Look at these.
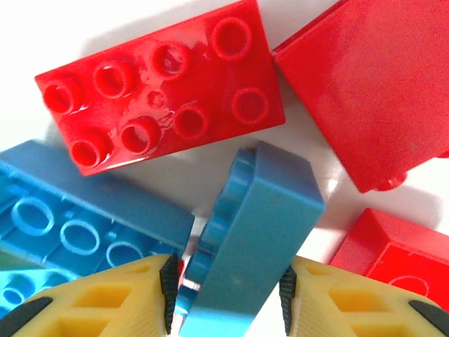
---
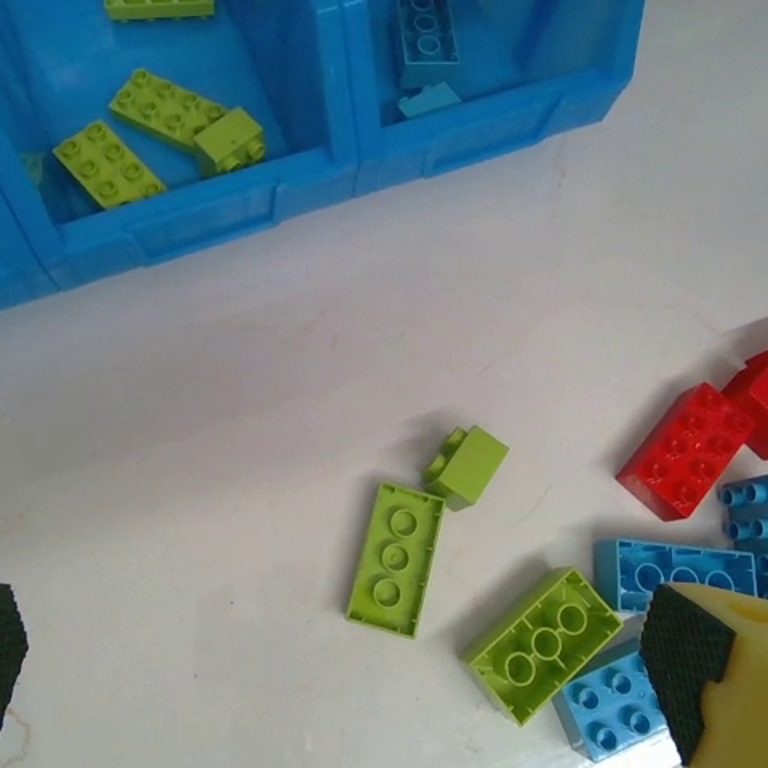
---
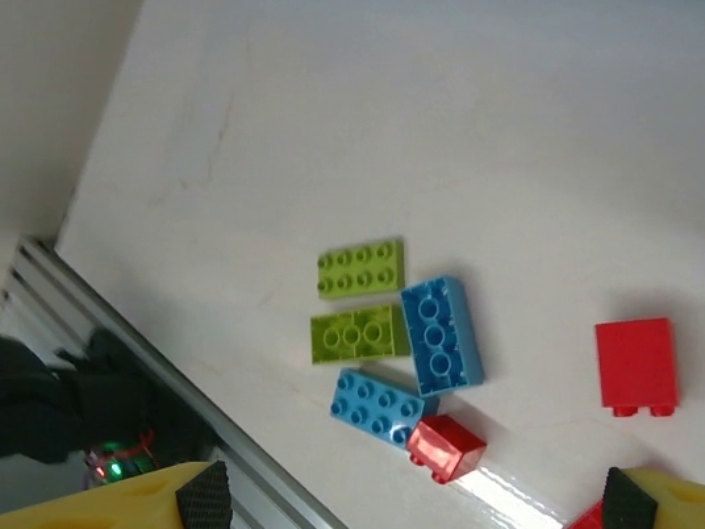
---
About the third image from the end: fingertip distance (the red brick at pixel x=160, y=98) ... 6 centimeters
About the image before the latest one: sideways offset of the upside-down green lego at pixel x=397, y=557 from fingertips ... Right: 3 centimeters
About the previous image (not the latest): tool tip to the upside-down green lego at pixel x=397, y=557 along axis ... 16 centimeters
